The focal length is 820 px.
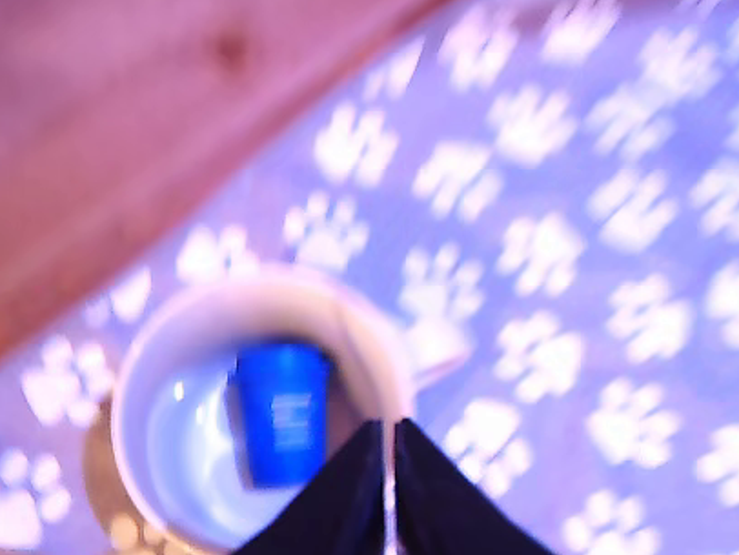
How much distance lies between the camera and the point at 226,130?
0.37 metres

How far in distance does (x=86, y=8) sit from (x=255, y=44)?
0.08m

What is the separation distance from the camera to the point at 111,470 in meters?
0.31

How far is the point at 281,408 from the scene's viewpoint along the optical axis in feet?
0.94

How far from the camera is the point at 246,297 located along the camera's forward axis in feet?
0.88

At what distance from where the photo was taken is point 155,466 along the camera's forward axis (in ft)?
0.90

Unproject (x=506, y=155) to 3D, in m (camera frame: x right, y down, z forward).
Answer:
(0.062, -0.056, 0.374)

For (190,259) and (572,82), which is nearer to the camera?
(190,259)

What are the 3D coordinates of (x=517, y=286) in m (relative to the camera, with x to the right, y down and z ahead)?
(0.063, 0.004, 0.353)

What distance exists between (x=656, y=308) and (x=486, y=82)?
0.420 ft

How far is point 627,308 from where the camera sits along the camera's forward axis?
1.158 feet

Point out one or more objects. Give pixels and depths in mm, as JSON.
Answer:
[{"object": "coffee cup", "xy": [170, 368], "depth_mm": 270}]

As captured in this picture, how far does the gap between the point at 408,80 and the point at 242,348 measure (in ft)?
0.52

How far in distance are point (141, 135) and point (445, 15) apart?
0.518 feet

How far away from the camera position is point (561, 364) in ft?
1.12

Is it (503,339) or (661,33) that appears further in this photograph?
(661,33)

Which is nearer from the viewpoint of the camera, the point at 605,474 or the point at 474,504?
the point at 474,504

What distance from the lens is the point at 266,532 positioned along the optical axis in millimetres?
92
